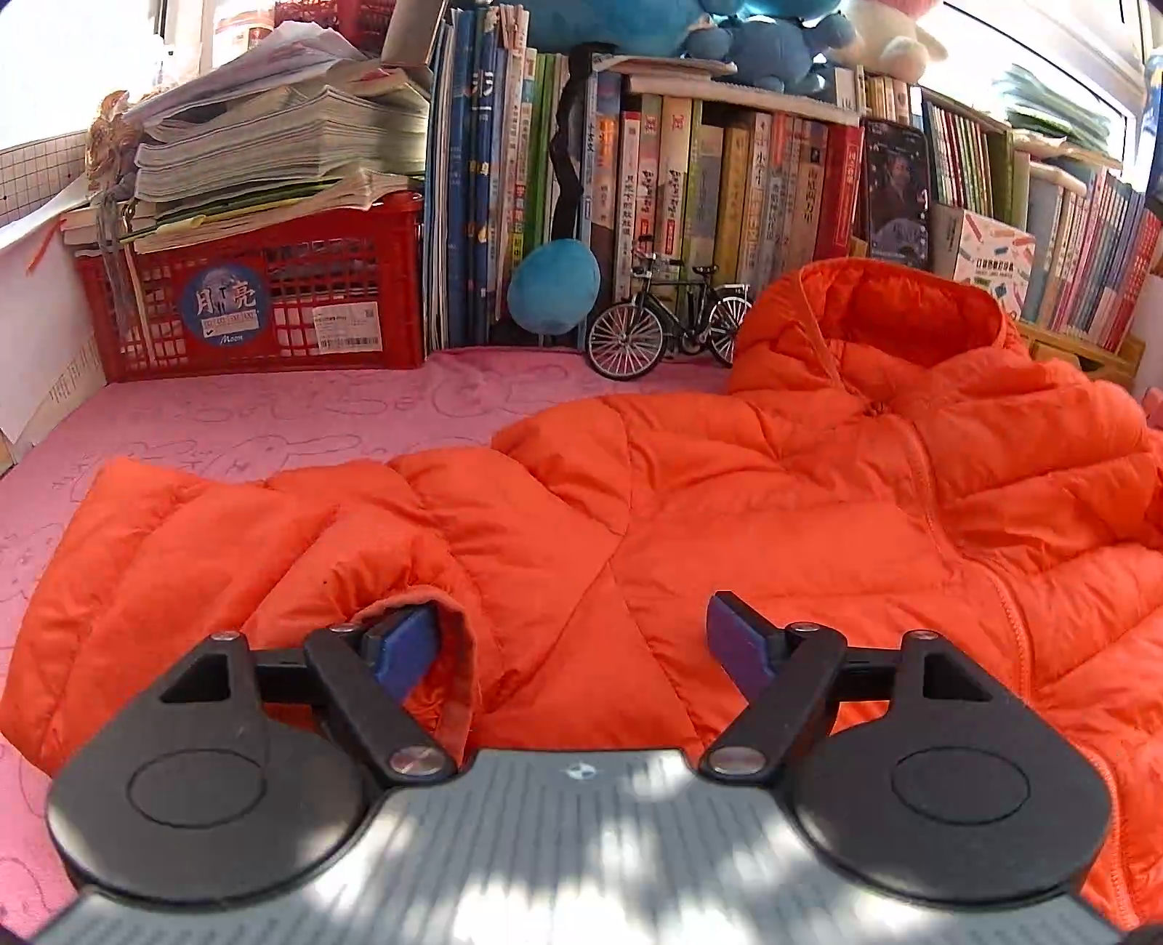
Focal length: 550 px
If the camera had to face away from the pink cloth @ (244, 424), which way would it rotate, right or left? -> right
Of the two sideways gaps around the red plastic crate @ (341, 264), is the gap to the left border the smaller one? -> yes
